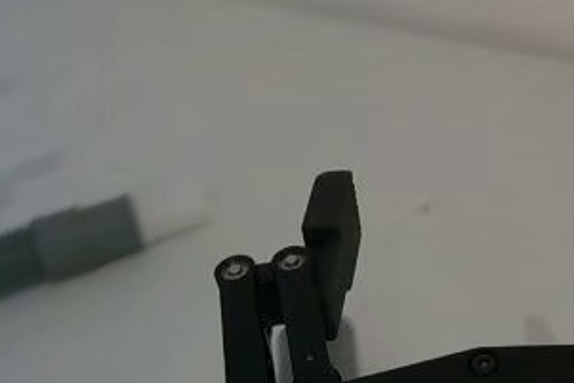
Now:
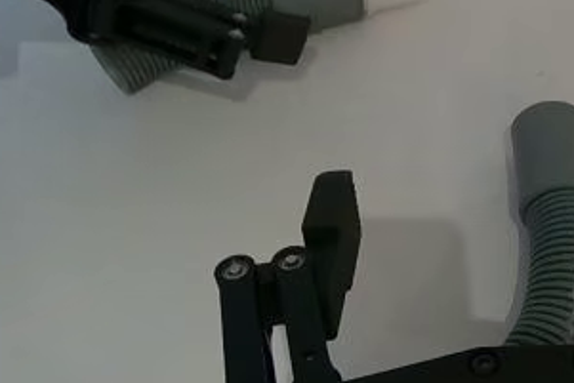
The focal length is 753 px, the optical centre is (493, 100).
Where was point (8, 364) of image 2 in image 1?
out of view
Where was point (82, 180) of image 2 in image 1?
out of view
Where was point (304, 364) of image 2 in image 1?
on the gripper
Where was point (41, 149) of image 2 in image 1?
out of view
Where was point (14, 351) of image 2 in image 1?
out of view
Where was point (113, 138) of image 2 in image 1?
out of view
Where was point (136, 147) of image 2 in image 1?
out of view
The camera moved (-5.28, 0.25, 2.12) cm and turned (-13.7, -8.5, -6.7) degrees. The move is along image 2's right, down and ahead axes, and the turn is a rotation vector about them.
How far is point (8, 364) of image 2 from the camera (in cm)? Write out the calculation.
Same point in image 1: out of view, so can't triangulate
Depth: about 21.7 cm
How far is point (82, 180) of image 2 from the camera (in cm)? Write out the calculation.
Same point in image 1: out of view, so can't triangulate
Depth: about 25.8 cm
